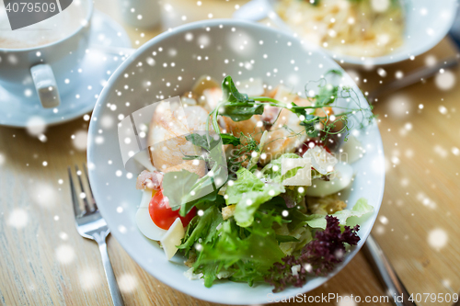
(1) How much does the fresh herb sprig near x=305, y=114 measure along its longest side? Use centimeters.
Solution: It's about 11.4 centimetres long.
(2) Between the cherry tomato half near x=166, y=212 and the red lollo rosso lettuce near x=314, y=256, which object is physically bigger?
Solution: bigger is the red lollo rosso lettuce
